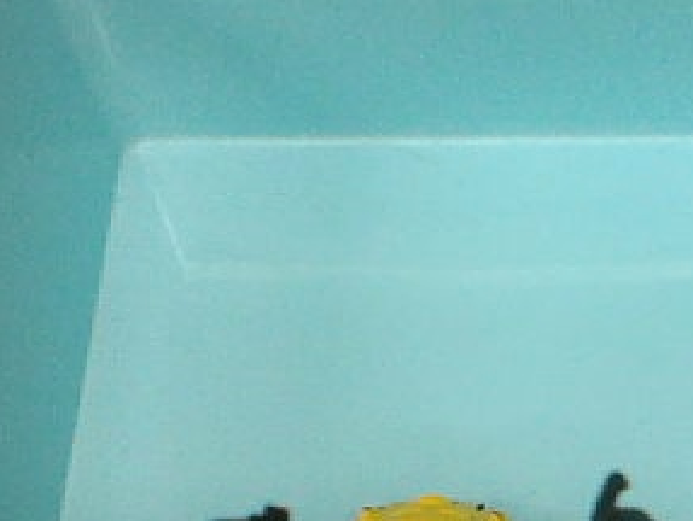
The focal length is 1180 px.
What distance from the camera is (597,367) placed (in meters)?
0.327

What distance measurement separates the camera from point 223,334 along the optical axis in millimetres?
342

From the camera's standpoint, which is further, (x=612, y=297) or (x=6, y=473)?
(x=612, y=297)

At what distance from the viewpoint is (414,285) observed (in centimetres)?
34.5

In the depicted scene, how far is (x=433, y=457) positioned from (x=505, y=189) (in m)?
0.090

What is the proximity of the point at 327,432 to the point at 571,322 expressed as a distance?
0.251ft

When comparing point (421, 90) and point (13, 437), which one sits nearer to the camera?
point (13, 437)

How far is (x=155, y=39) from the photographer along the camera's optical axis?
1.115ft

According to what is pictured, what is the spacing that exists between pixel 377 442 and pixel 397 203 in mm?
78

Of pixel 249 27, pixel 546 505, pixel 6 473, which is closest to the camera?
pixel 6 473

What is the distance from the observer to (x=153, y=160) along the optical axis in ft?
1.227

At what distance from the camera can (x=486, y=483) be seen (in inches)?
12.29

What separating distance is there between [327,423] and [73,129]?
10.4 centimetres

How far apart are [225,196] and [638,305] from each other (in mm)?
128

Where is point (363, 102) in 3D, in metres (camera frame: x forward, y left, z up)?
(0.358, -0.005, 0.047)

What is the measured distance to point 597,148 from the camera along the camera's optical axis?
36.4 cm

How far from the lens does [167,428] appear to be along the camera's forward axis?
328 mm

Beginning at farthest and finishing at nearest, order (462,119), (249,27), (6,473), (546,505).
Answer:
1. (462,119)
2. (249,27)
3. (546,505)
4. (6,473)

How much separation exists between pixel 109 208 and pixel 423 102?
9.8 centimetres

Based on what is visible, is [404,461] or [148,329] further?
[148,329]

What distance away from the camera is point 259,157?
1.220 ft

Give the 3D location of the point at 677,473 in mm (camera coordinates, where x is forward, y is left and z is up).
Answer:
(309, -88, -57)

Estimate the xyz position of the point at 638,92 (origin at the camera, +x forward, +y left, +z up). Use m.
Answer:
(0.347, -0.086, 0.049)
